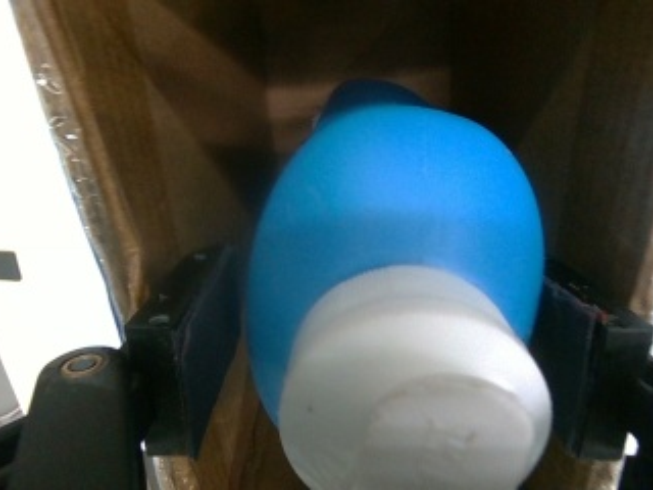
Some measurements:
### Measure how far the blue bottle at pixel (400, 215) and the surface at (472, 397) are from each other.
about 31mm

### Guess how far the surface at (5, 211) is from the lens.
about 290mm

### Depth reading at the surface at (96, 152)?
about 78mm

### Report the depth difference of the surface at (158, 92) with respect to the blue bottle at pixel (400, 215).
about 32mm

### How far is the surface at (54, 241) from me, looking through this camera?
about 298mm

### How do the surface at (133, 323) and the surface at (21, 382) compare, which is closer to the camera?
the surface at (133, 323)

